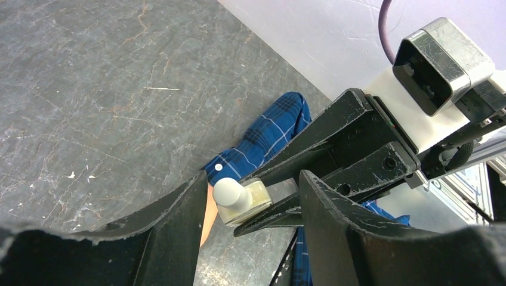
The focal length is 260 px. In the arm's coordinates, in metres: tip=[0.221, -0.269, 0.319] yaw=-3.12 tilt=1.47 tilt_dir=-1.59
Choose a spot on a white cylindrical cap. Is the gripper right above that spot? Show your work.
White cylindrical cap: pixel (233, 196)
Where the gripper would land: (242, 187)
Gap right in the image ≈ -0.012 m
Gap up in the image ≈ -0.015 m
Image right, in the arm's axes = (cos(yaw), sin(yaw)) = (cos(-3.12), sin(-3.12)) = (-1.000, -0.022)
Image up, in the arm's axes = (-sin(yaw), cos(yaw)) = (0.022, -1.000)
Move = gap right * image right + gap up * image up = -0.012 * (-1.000, -0.022) + (-0.015) * (0.022, -1.000) = (0.012, 0.015) m
Goal = tip + move = (0.221, -0.269) + (0.012, 0.015) = (0.233, -0.254) m
Length of the move = sqrt(0.012^2 + 0.015^2) = 0.019 m
Lined up (within 0.02 m)? 0.019 < 0.02, so yes
